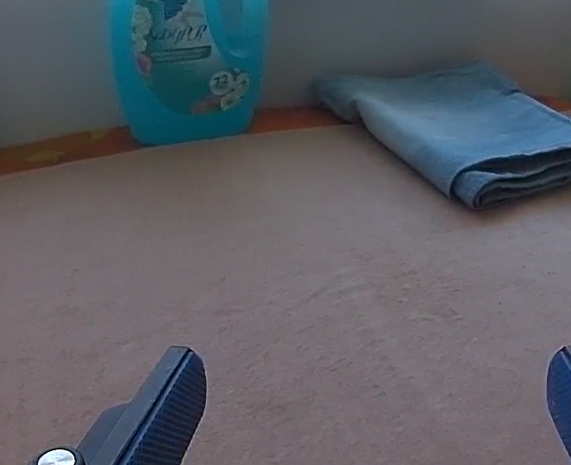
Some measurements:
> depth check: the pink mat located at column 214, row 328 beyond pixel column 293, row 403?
Yes.
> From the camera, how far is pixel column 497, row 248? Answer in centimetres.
41.5 cm.
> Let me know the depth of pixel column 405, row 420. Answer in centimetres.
27.4 cm.
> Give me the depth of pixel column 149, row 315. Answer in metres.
0.341 m.
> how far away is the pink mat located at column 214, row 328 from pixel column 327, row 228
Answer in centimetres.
14.2 cm.
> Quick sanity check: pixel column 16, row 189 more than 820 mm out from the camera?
No.
